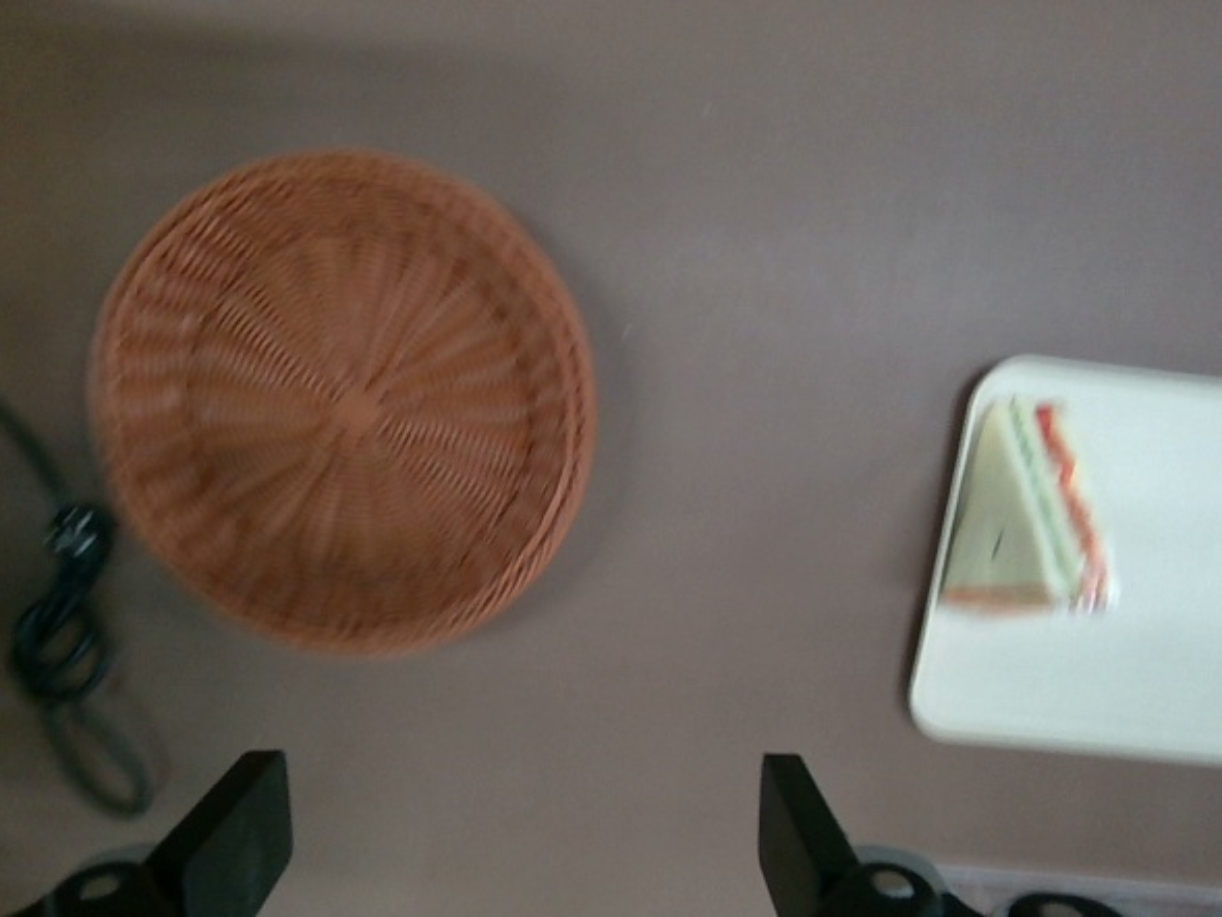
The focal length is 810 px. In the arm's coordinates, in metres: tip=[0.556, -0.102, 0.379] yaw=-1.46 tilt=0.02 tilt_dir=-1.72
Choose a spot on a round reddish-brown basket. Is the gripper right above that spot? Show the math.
Round reddish-brown basket: at (343, 401)
Going straight down, the gripper lands at: (557, 503)
Offset right in the picture: about -0.135 m
Offset up in the picture: about 0.061 m
Picture right, in the arm's axes = (cos(yaw), sin(yaw)) = (cos(-1.46), sin(-1.46)) = (0.111, -0.994)
Picture up, in the arm's axes = (-sin(yaw), cos(yaw)) = (0.994, 0.111)
Move = offset right * picture right + offset up * picture up = -0.135 * (0.111, -0.994) + 0.061 * (0.994, 0.111) = (0.046, 0.141) m
Target = tip + move = (0.556, -0.102) + (0.046, 0.141) = (0.602, 0.039) m
Distance to move = sqrt(0.046^2 + 0.141^2) = 0.148 m
Lined up (within 0.02 m)? 0.148 >= 0.02, so no
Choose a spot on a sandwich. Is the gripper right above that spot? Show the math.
Sandwich: at (1025, 515)
Going straight down, the gripper lands at: (557, 503)
Offset right in the picture: about 0.279 m
Offset up in the picture: about -0.008 m
Picture right, in the arm's axes = (cos(yaw), sin(yaw)) = (cos(-1.46), sin(-1.46)) = (0.111, -0.994)
Picture up, in the arm's axes = (-sin(yaw), cos(yaw)) = (0.994, 0.111)
Move = offset right * picture right + offset up * picture up = 0.279 * (0.111, -0.994) + (-0.008) * (0.994, 0.111) = (0.023, -0.278) m
Target = tip + move = (0.556, -0.102) + (0.023, -0.278) = (0.579, -0.380) m
Distance to move = sqrt(0.023^2 + (-0.278)^2) = 0.279 m
Lined up (within 0.02 m)? 0.279 >= 0.02, so no
